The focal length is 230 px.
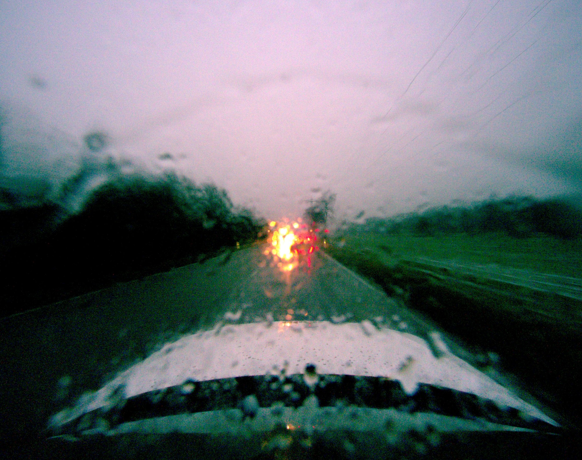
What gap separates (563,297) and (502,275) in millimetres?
6276

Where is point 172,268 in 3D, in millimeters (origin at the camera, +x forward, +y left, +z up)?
(10784, 5459, -1775)

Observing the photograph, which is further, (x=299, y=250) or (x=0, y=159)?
(x=299, y=250)

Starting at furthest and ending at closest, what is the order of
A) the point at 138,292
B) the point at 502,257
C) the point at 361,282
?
the point at 502,257
the point at 361,282
the point at 138,292

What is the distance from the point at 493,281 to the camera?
11.7 m

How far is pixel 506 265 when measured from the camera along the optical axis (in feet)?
59.5

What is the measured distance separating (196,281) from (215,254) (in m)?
10.2

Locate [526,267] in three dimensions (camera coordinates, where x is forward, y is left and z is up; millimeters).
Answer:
(17002, -17649, -2747)

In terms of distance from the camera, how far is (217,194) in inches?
1699

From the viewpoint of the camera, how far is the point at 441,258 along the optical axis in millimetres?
25649

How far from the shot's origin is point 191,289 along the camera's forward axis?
664cm

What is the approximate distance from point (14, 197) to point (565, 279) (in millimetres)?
27436

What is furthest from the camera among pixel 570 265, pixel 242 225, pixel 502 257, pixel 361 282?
pixel 242 225

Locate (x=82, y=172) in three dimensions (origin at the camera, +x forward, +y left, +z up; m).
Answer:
(12.98, 11.44, 3.08)

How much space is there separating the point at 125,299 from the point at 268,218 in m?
52.3

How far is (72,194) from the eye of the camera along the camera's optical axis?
13197mm

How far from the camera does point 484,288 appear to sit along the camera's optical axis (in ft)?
33.2

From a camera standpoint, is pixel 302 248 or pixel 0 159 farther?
pixel 302 248

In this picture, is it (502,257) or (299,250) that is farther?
(502,257)

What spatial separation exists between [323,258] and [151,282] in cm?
1863

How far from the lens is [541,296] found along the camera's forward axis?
30.1ft

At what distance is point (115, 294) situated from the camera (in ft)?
20.1

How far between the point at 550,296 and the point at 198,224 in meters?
25.7
